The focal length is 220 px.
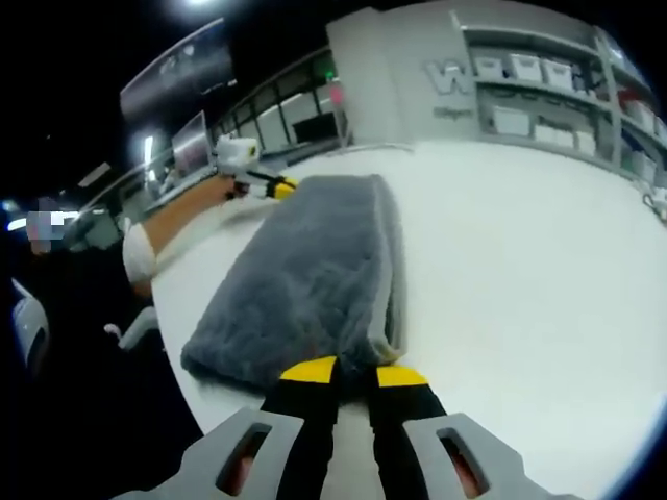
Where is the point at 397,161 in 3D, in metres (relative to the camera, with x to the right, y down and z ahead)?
(0.155, -0.292, 0.603)

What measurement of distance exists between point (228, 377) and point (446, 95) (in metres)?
3.10

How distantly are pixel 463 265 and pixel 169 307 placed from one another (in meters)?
0.37

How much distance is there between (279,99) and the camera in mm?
3642

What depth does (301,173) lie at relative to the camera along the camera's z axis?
0.77 m

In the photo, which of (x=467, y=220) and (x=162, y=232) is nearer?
(x=467, y=220)

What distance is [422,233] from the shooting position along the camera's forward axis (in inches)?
9.75

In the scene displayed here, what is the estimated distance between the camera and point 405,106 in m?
2.31

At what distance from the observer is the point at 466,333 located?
0.13 meters

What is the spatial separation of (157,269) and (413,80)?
10.213 feet

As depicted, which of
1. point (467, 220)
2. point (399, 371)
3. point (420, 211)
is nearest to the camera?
point (399, 371)

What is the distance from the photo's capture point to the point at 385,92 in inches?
89.54

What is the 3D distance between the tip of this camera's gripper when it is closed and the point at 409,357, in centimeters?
3.1

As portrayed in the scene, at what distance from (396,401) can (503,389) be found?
0.08 meters

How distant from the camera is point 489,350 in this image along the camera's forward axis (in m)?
0.12

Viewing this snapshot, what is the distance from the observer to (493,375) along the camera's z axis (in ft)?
0.33

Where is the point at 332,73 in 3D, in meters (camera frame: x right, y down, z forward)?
(-0.228, -3.321, 2.897)

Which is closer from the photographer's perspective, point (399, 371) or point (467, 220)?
point (399, 371)

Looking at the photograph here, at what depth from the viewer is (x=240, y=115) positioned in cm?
424.6

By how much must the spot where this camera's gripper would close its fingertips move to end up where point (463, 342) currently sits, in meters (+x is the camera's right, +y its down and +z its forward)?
(0.068, 0.001, -0.001)

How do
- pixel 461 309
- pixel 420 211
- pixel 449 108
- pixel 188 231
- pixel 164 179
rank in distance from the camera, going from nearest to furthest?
pixel 461 309, pixel 420 211, pixel 188 231, pixel 449 108, pixel 164 179

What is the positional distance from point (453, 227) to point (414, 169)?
318 millimetres

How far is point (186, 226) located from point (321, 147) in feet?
7.92

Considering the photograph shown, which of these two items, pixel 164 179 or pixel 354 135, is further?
pixel 164 179

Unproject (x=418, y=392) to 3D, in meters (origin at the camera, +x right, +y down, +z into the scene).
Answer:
(0.030, 0.055, 0.077)

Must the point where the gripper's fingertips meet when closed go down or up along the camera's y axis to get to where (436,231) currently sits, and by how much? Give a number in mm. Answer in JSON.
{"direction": "up", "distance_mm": 88}

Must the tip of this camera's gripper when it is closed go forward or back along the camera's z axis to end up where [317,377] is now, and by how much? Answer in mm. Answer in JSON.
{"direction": "back", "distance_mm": 38}
